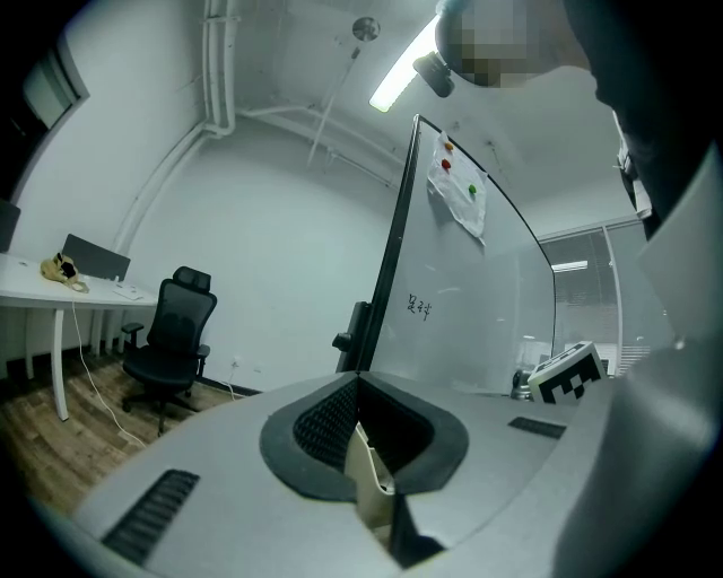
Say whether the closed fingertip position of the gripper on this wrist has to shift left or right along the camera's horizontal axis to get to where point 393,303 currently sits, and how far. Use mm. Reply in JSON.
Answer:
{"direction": "right", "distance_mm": 41}

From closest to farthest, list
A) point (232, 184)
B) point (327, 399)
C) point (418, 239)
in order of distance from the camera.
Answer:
1. point (327, 399)
2. point (418, 239)
3. point (232, 184)

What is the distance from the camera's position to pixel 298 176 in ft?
6.193

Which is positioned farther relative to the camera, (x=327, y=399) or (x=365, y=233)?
(x=365, y=233)

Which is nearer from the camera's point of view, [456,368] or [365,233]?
[456,368]

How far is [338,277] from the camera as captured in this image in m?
2.027

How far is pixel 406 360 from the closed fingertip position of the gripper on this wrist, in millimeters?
157

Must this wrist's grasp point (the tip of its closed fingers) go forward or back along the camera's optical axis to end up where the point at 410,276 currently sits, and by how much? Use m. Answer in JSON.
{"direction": "forward", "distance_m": 0.150}

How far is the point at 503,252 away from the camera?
0.401 meters

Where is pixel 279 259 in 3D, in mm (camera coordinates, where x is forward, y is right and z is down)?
(1755, -883, -333)

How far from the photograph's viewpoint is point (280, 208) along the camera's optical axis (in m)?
1.782

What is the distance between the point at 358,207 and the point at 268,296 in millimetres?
1633

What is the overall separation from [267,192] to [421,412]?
2336mm

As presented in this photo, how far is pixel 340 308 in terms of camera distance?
6.600ft

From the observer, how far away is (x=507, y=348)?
37.7 cm

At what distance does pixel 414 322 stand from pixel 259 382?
201.7cm

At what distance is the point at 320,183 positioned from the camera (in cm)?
200.4

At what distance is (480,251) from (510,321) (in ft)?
0.765

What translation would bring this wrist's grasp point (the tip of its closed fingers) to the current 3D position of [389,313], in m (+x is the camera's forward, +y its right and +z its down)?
(0.129, 0.034, -0.019)

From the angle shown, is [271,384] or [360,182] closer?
[271,384]

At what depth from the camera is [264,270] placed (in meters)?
1.683

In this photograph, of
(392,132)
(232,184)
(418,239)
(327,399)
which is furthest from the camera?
(392,132)

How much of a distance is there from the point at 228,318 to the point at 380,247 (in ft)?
6.656

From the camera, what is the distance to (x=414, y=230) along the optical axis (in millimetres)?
273

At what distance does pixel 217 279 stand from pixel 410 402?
205.2 centimetres

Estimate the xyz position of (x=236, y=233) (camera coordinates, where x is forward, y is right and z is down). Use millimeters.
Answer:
(1562, -1335, -611)

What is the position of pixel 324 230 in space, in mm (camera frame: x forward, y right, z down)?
(1995, -430, -716)
